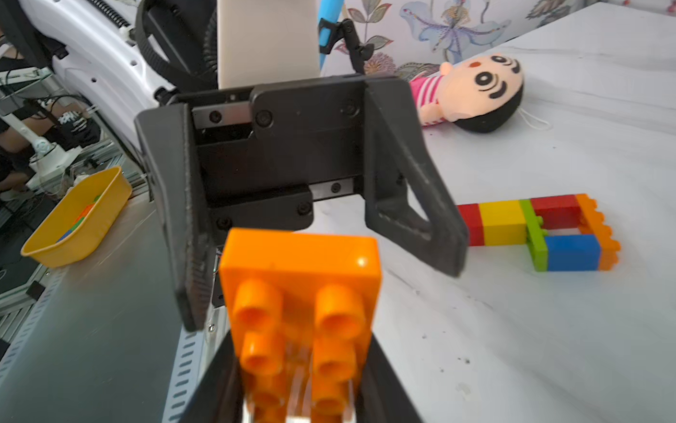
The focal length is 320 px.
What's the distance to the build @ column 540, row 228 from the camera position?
The build @ column 540, row 228 sits about 36.5 cm away.
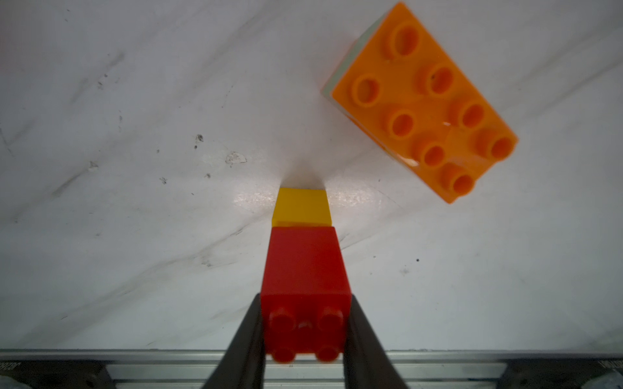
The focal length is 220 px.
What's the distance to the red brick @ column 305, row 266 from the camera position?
The red brick @ column 305, row 266 sits about 8.3 cm away.
